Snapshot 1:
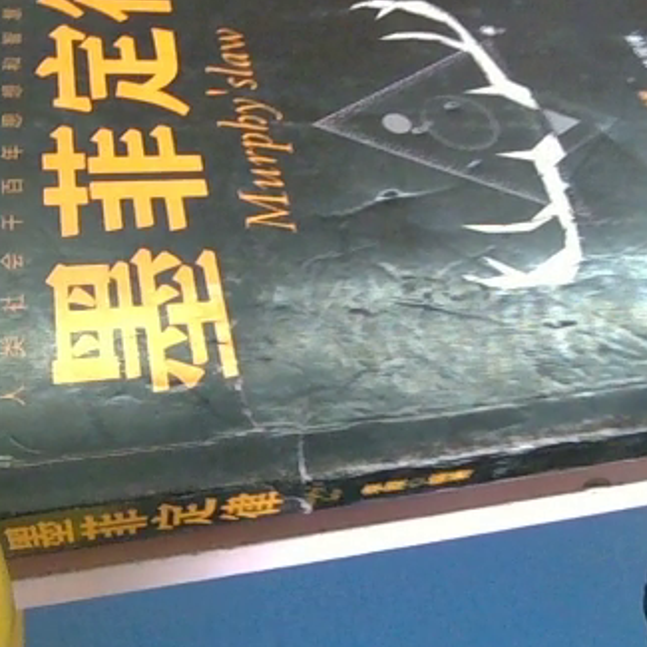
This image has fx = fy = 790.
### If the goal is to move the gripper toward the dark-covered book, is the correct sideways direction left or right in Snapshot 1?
left

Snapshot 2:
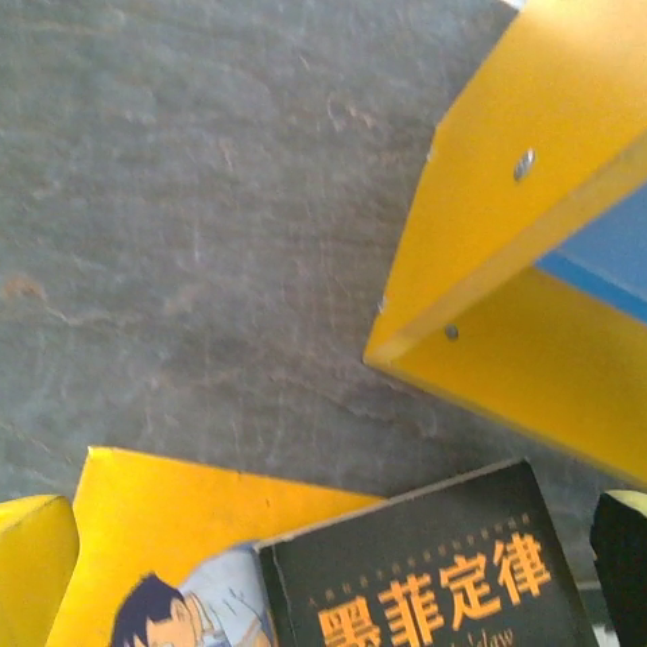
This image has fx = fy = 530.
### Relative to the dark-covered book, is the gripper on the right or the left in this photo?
left

